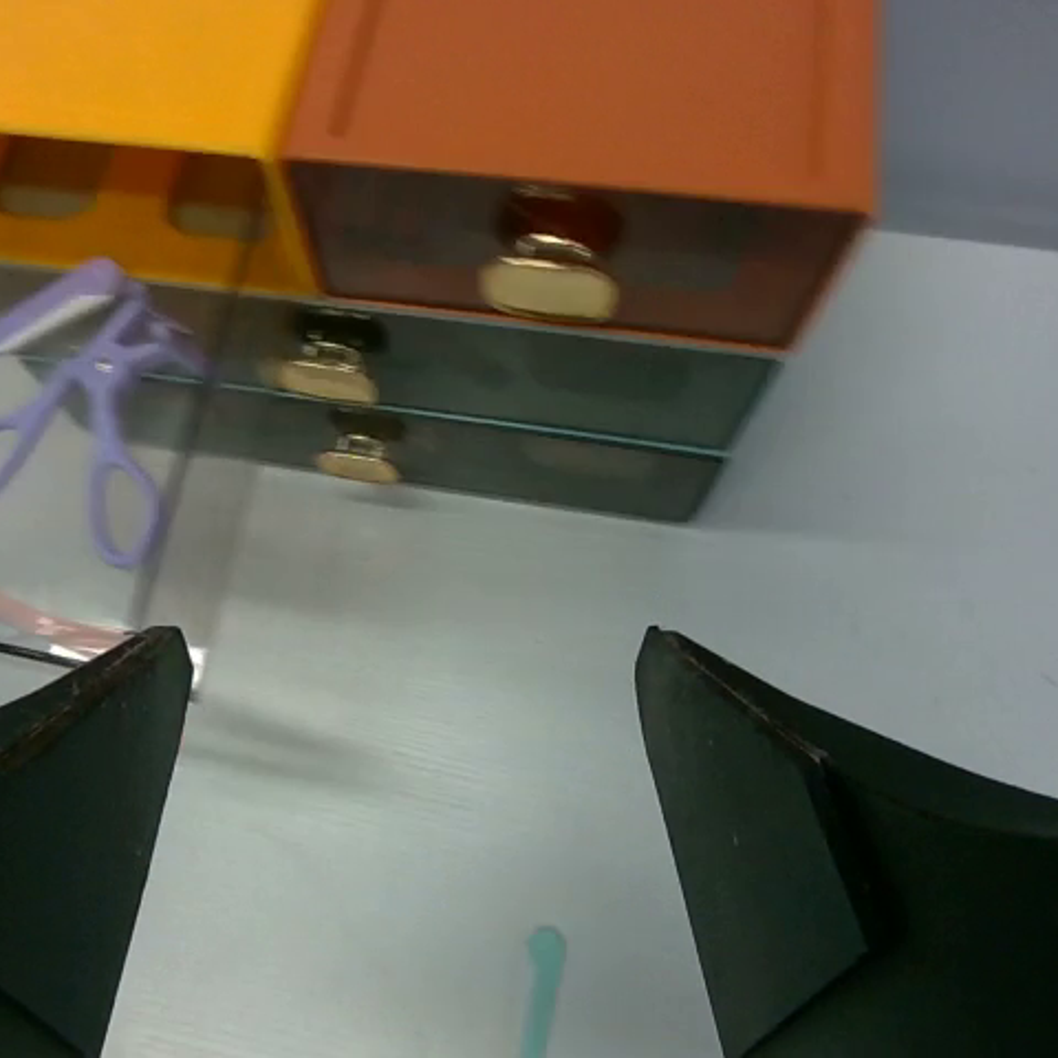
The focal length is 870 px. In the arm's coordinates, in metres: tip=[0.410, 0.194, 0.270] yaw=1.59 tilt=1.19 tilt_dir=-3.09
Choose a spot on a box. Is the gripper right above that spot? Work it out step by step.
Box: at (591, 111)
Spot straight below the gripper: (464, 761)
Gap right in the image ~ 0.048 m
Gap up in the image ~ 0.159 m
Image right, in the arm's axes = (cos(yaw), sin(yaw)) = (cos(1.59), sin(1.59)) = (-0.019, 1.000)
Image up, in the arm's axes = (-sin(yaw), cos(yaw)) = (-1.000, -0.019)
Move = gap right * image right + gap up * image up = 0.048 * (-0.019, 1.000) + 0.159 * (-1.000, -0.019) = (-0.160, 0.045) m
Target = tip + move = (0.410, 0.194) + (-0.160, 0.045) = (0.250, 0.239) m
Length of the move = sqrt((-0.160)**2 + 0.045**2) = 0.166 m
Lined up (within 0.02 m)? 0.166 >= 0.02, so no
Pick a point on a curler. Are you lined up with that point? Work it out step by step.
Curler: at (102, 380)
Spot straight below the gripper: (464, 761)
Gap right in the image ~ -0.111 m
Gap up in the image ~ 0.111 m
Image right, in the arm's axes = (cos(yaw), sin(yaw)) = (cos(1.59), sin(1.59)) = (-0.019, 1.000)
Image up, in the arm's axes = (-sin(yaw), cos(yaw)) = (-1.000, -0.019)
Move = gap right * image right + gap up * image up = -0.111 * (-0.019, 1.000) + 0.111 * (-1.000, -0.019) = (-0.109, -0.113) m
Target = tip + move = (0.410, 0.194) + (-0.109, -0.113) = (0.301, 0.081) m
Length of the move = sqrt((-0.109)**2 + (-0.113)**2) = 0.157 m
Lined up (within 0.02 m)? 0.157 >= 0.02, so no
